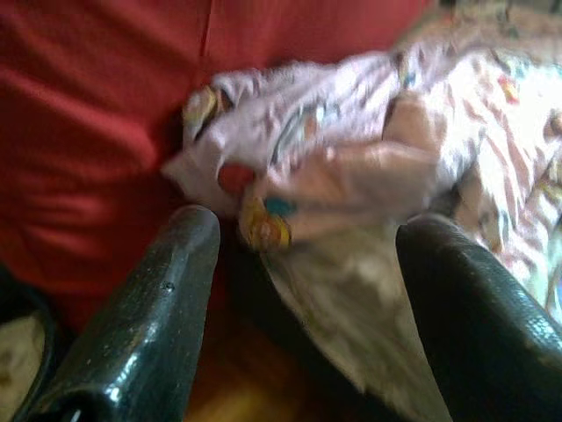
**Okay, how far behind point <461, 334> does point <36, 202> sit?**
365 millimeters

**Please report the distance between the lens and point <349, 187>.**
473 millimeters

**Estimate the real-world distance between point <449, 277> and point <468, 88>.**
863 millimeters

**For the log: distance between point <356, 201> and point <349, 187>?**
24 millimeters

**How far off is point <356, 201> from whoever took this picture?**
484 millimeters

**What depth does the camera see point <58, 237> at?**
487 millimeters

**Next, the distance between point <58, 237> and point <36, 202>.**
71 millimeters

